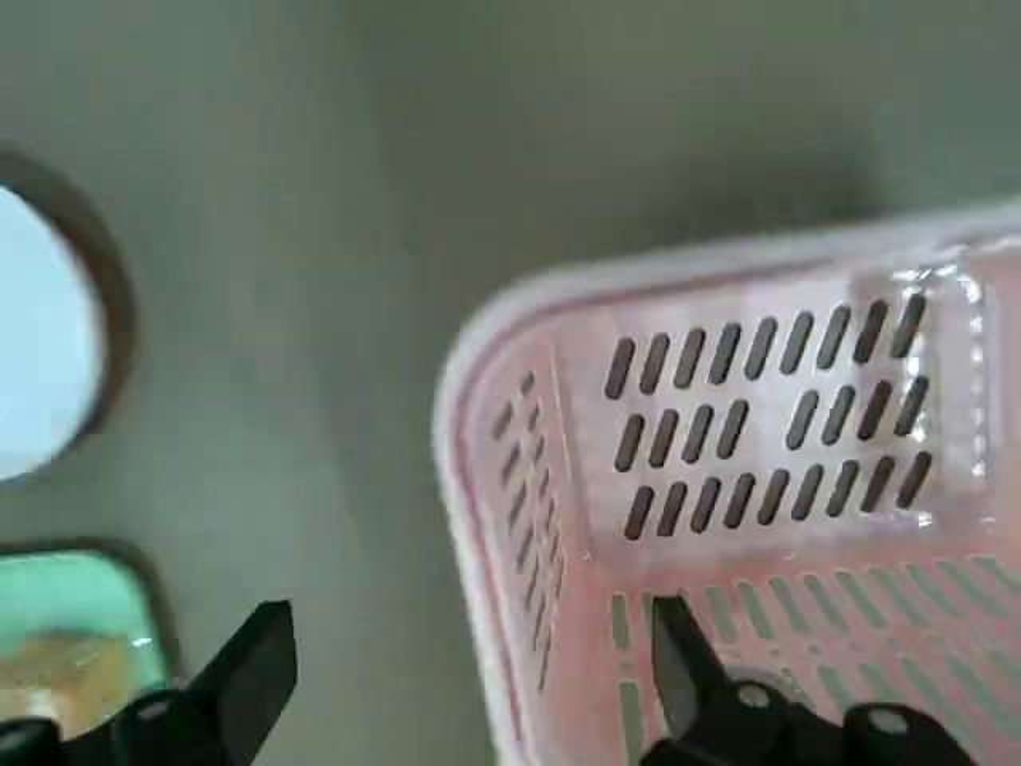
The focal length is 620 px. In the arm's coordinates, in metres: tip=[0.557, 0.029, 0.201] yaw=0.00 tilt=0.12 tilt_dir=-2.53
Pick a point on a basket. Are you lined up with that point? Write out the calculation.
Basket: pixel (768, 430)
Going straight down, the gripper lands at: (497, 538)
Error right in the picture ≈ 0.126 m
Error up in the picture ≈ -0.003 m
Picture right, in the arm's axes = (cos(yaw), sin(yaw)) = (cos(0.00), sin(0.00)) = (1.000, 0.000)
Picture up, in the arm's axes = (-sin(yaw), cos(yaw)) = (0.000, 1.000)
Move = error right × picture right + error up × picture up = 0.126 × (1.000, 0.000) + (-0.003) × (0.000, 1.000) = (0.126, -0.003) m
New position = tip + move = (0.557, 0.029) + (0.126, -0.003) = (0.683, 0.026) m
Distance to move = √(0.126² + (-0.003)²) = 0.126 m
Lined up (within 0.02 m)? 0.126 ≥ 0.02, so no
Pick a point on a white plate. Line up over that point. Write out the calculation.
White plate: pixel (51, 311)
Going straight down, the gripper lands at: (497, 538)
Error right in the picture ≈ -0.272 m
Error up in the picture ≈ 0.063 m
Picture right, in the arm's axes = (cos(yaw), sin(yaw)) = (cos(0.00), sin(0.00)) = (1.000, 0.000)
Picture up, in the arm's axes = (-sin(yaw), cos(yaw)) = (0.000, 1.000)
Move = error right × picture right + error up × picture up = -0.272 × (1.000, 0.000) + 0.063 × (0.000, 1.000) = (-0.272, 0.063) m
New position = tip + move = (0.557, 0.029) + (-0.272, 0.063) = (0.285, 0.092) m
Distance to move = √((-0.272)² + 0.063²) = 0.279 m
Lined up already (within 0.02 m)? 0.279 ≥ 0.02, so no
